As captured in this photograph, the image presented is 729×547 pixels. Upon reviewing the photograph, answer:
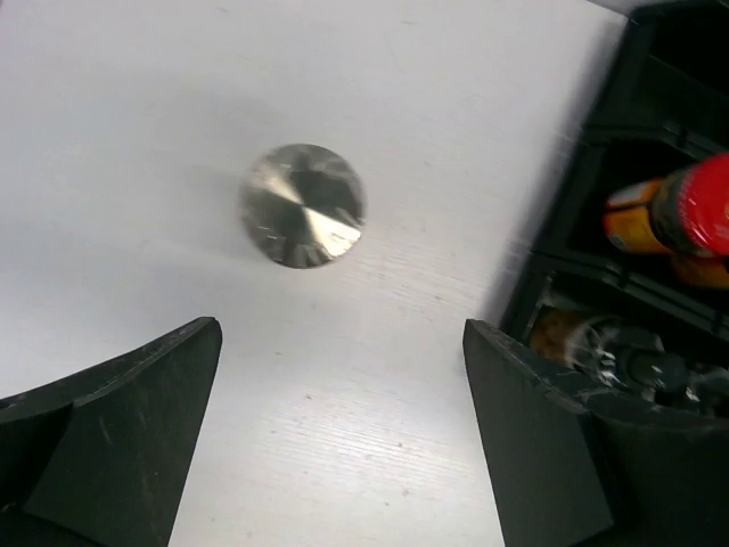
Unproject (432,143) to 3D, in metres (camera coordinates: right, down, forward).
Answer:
(0.070, -0.124, 0.411)

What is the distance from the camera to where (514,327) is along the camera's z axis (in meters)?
0.381

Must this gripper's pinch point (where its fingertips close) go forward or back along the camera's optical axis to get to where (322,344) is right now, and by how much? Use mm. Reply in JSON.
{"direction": "forward", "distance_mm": 251}

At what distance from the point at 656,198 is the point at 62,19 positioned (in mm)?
497

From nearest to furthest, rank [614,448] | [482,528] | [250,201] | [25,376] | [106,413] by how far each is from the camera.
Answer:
1. [614,448]
2. [106,413]
3. [250,201]
4. [25,376]
5. [482,528]

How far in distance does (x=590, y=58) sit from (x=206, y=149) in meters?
0.373

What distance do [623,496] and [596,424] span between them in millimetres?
10

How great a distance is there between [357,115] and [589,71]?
0.232 metres

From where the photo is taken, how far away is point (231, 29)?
1.282 feet

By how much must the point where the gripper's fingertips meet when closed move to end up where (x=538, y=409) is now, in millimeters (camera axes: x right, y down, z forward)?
(42, 10, -61)

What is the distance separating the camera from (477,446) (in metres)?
0.417

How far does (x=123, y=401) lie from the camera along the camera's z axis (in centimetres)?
9.1

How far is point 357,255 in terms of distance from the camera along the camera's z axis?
0.404 metres

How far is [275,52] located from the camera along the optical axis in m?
0.395

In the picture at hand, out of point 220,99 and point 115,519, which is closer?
point 115,519

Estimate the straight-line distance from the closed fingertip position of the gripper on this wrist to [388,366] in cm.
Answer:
26.8

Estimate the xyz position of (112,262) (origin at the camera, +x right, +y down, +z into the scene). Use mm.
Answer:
(-209, -13, 380)

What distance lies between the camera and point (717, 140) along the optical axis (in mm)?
441

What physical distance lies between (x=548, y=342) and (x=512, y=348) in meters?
0.292

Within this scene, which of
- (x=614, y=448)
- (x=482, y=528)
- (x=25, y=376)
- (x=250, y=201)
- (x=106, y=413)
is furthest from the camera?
(x=482, y=528)

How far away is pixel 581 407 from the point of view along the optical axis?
0.251 feet

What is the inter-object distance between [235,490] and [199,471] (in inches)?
1.40

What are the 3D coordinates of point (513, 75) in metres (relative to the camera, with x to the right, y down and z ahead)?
(0.149, -0.191, 0.420)

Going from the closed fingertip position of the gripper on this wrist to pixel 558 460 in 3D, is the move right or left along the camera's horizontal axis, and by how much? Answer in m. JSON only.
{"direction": "right", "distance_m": 0.042}

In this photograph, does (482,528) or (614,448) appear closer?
(614,448)

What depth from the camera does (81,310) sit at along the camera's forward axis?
1.239ft

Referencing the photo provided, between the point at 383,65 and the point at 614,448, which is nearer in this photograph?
the point at 614,448
